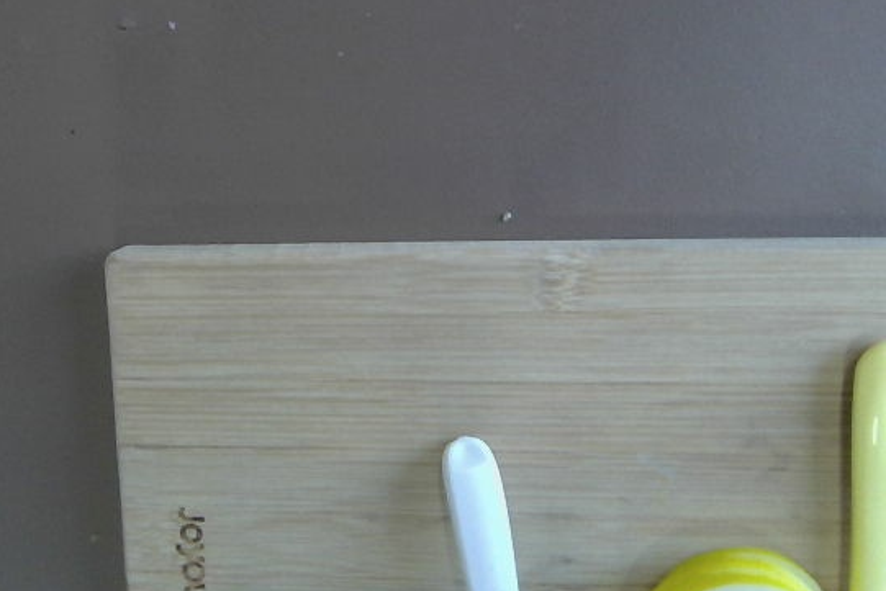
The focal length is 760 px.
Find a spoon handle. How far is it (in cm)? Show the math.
Position in the image: (479, 516)
Edges: (451, 523), (507, 513)
Span in pixels = √((507 - 451)² + (523 - 513)²) = 57 px
True span ≈ 1.8 cm
Distance = focal length · true span / span in pixels = 760 · 1.8 / 57 = 24.0 cm
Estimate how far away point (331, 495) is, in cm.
24.2
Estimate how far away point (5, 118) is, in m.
0.255
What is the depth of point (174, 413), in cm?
24.4
